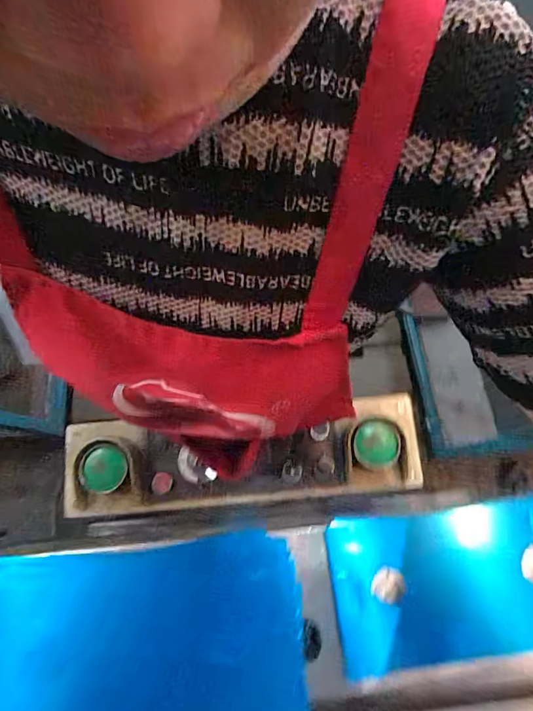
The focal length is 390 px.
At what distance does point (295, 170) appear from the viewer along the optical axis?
6.97 inches

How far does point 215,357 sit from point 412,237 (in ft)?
0.42

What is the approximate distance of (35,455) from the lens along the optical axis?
151.3cm

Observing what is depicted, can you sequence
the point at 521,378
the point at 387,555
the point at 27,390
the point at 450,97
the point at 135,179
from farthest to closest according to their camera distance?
the point at 27,390, the point at 387,555, the point at 521,378, the point at 135,179, the point at 450,97

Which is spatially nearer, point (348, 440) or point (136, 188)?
point (136, 188)

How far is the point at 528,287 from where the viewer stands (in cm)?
18.8

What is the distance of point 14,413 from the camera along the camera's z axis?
44.60 inches

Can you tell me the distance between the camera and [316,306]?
0.23 meters

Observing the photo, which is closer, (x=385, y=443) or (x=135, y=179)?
(x=135, y=179)

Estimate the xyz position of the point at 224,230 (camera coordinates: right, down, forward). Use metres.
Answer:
(-0.022, -0.064, 0.202)

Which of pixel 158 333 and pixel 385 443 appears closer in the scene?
pixel 158 333

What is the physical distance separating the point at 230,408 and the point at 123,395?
0.10 m

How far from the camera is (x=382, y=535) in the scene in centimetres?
52.8

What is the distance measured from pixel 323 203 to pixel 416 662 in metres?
0.51

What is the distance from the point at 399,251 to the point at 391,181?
0.03 m

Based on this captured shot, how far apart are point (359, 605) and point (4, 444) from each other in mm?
1354

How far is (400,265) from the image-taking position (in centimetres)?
19.7

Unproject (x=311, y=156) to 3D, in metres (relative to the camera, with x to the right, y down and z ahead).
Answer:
(0.020, -0.088, 0.174)

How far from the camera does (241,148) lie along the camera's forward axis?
6.82 inches

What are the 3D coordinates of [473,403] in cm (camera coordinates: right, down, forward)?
(67.2, 15.6, 127.6)

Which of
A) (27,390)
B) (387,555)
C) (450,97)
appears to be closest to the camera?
(450,97)

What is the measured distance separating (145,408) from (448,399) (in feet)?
3.98

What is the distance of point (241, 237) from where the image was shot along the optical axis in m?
0.20
